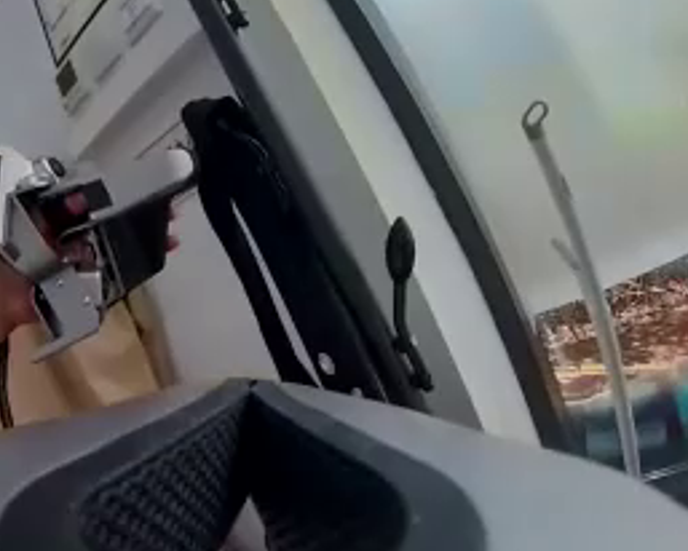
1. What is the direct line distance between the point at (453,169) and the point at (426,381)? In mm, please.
About 469 mm apart.
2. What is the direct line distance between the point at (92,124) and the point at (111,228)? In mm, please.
About 487 mm apart.
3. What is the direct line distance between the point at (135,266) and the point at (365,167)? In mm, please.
About 285 mm apart.
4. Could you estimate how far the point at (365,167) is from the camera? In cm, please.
Depth: 46.7 cm.
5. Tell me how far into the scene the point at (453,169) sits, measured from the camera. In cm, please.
Approximately 66.3 cm.
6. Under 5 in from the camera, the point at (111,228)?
No
